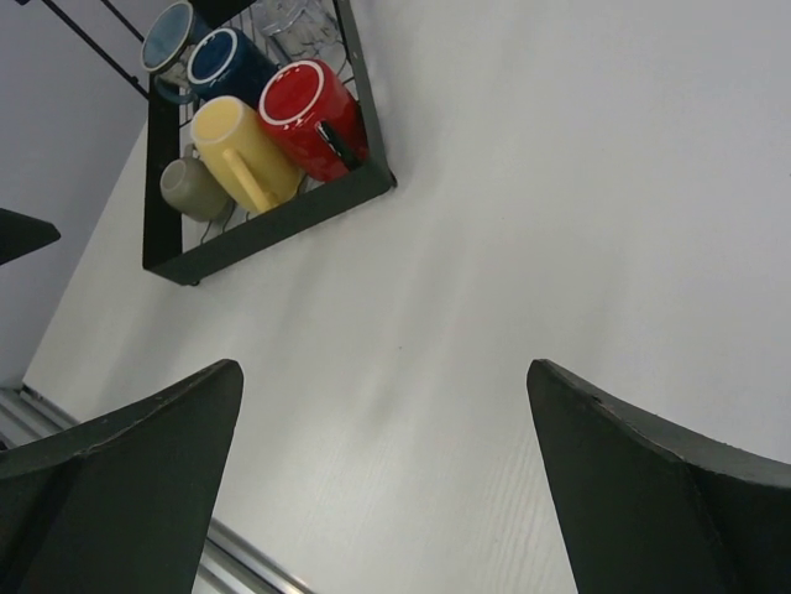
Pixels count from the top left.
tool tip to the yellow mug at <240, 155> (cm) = 36.9
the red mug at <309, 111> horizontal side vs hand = left
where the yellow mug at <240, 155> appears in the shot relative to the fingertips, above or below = above
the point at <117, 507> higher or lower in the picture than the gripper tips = lower
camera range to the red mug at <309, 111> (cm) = 42.6
